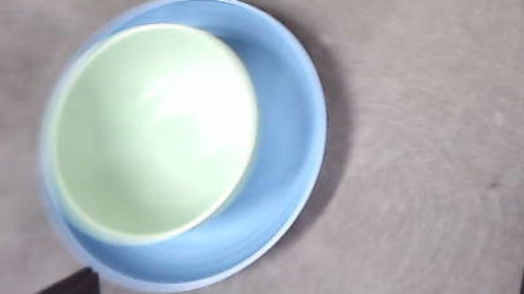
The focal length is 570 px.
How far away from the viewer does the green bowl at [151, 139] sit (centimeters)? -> 39.1 centimeters
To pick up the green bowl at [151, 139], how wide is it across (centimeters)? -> 13.3 centimeters
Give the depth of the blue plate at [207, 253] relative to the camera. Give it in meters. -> 0.366 meters
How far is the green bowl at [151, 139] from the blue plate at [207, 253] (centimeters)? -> 8.9 centimeters
